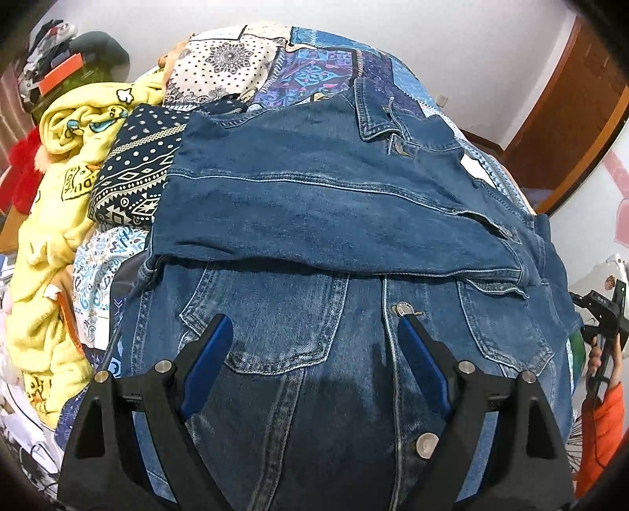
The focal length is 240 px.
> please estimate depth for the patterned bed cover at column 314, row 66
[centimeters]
It's 41.4 centimeters away.
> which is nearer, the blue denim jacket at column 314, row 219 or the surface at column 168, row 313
The closer one is the surface at column 168, row 313.
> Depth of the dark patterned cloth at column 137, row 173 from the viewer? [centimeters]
22.9 centimeters, roughly.
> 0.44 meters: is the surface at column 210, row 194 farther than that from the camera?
No
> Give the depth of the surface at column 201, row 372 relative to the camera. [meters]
Somewhere near 0.074 meters.
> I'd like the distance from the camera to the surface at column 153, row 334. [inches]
Estimated at 5.9 inches.
